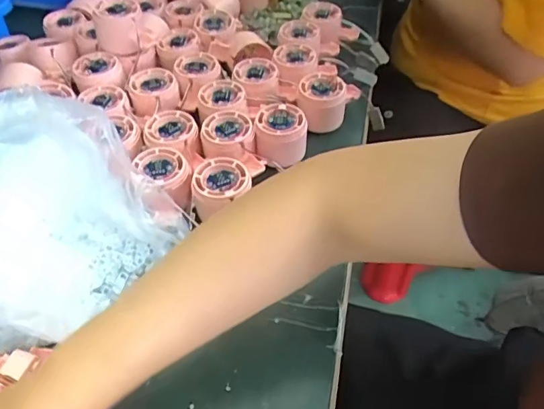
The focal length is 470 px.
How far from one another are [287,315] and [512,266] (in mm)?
209

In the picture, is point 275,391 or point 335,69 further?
point 335,69

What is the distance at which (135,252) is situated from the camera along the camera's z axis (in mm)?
444

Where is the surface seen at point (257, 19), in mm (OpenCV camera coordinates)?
(-22, -285, 720)

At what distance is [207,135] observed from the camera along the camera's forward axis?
1.631 feet

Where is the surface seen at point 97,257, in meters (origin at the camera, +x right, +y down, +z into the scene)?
(-0.163, 0.049, 0.436)

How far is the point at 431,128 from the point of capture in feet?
2.969

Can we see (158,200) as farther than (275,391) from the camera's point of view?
Yes

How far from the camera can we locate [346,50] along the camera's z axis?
652 millimetres

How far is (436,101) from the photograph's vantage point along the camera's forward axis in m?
0.863

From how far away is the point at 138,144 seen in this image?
20.07 inches

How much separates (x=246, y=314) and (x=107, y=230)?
18.4 cm

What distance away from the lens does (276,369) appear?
384mm

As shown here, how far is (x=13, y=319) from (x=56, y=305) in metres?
0.035

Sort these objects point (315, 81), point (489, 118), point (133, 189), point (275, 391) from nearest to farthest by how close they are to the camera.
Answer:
point (275, 391)
point (133, 189)
point (315, 81)
point (489, 118)

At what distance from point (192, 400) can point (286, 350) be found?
0.280ft

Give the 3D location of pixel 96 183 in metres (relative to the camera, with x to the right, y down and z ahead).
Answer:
(-0.167, -0.020, 0.442)

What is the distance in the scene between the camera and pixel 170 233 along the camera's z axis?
1.448ft

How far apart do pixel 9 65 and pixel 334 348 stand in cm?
51.8

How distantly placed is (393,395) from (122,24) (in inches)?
20.21

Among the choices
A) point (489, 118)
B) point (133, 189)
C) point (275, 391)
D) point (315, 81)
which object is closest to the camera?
point (275, 391)

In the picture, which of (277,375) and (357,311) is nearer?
(277,375)

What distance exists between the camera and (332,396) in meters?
0.367
